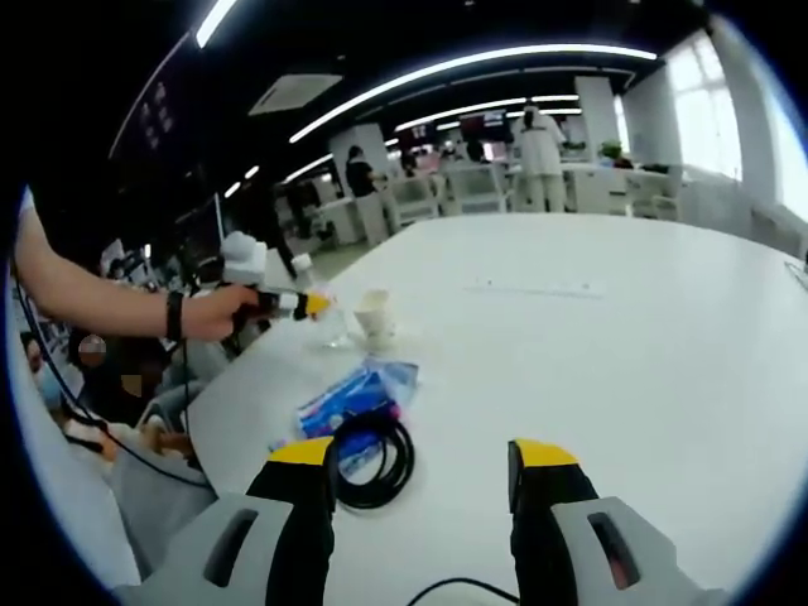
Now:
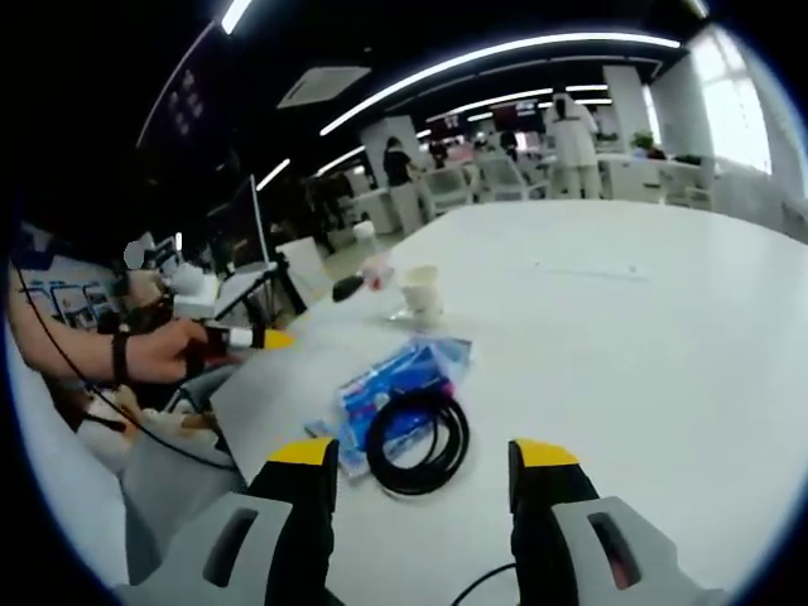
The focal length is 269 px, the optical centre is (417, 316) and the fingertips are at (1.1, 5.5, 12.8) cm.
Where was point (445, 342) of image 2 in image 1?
[393, 366]
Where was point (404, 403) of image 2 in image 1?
[356, 424]
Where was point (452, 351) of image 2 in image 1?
[400, 375]
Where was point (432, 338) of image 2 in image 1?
[382, 362]
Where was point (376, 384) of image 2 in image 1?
[331, 406]
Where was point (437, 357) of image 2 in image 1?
[385, 382]
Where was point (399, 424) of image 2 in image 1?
[352, 444]
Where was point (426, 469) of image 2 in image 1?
[377, 484]
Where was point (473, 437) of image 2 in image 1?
[418, 456]
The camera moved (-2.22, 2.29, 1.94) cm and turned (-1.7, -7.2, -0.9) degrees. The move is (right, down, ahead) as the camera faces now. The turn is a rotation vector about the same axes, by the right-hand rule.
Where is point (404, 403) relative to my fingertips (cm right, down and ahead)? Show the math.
Same point in image 1: (356, 424)
Lens distortion: too large to triangulate
Depth ≈ 27.8 cm
Right of the camera ≈ -1.3 cm
Down from the camera ≈ 9.3 cm
Offset = (right, down, depth) - fingertips = (-1.3, 9.3, 27.8) - (1.1, 5.5, 12.8) = (-2.4, 3.8, 15.0) cm
Between the fingers? no
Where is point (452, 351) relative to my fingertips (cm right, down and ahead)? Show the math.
Same point in image 1: (400, 375)
Lens distortion: small
Without the rotation = (400, 375) rotated by (1.7, 7.2, 0.9) degrees = (433, 367)
Disparity in x = 433 - 452 = -19 px
Pixels from centre = 433 - 417 = 16 px
Depth = (focal length · move right - pixels from centre · move ahead) / disparity = (269 · (-2.22) - 16 · 1.94) / (-19) = (-597.18 - 31.04) / (-19) = -628.22 / (-19) = 33.1 cm
Right of the camera = (x - centre x) · depth / focal length = (452 - 417) · 33.1 / 269 = 4.3 cm
Down from the camera = (y - centre y) · depth / focal length = (351 - 316) · 33.1 / 269 = 4.3 cm
Offset = (right, down, depth) - fingertips = (4.3, 4.3, 33.1) - (1.1, 5.5, 12.8) = (3.2, -1.2, 20.3) cm
Between the fingers? no
